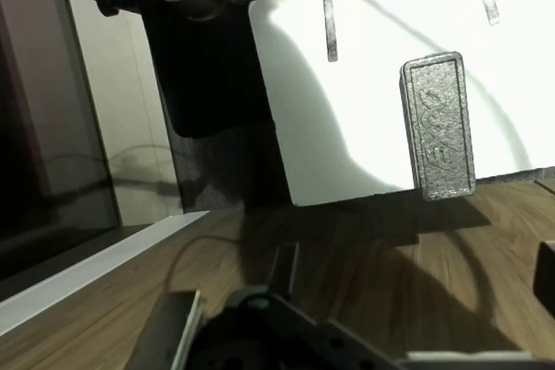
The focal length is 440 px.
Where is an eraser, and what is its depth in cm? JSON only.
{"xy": [441, 128], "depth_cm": 40.7}
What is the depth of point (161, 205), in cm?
134.3
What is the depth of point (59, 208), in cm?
118.9
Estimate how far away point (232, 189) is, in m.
1.300
